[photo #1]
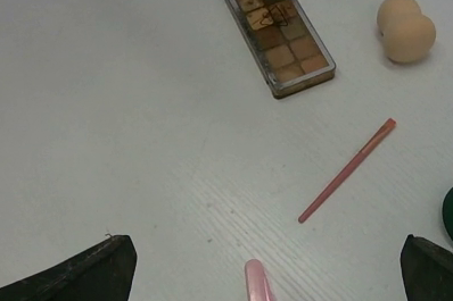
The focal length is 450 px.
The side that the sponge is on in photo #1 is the right.
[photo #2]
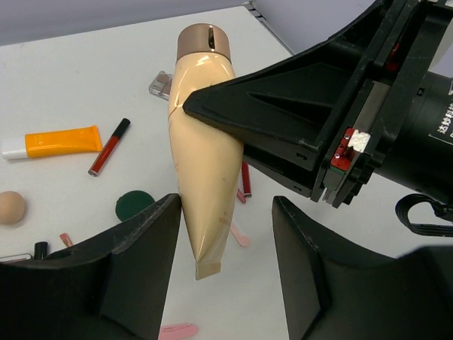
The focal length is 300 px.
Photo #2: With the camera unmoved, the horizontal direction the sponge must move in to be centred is right.
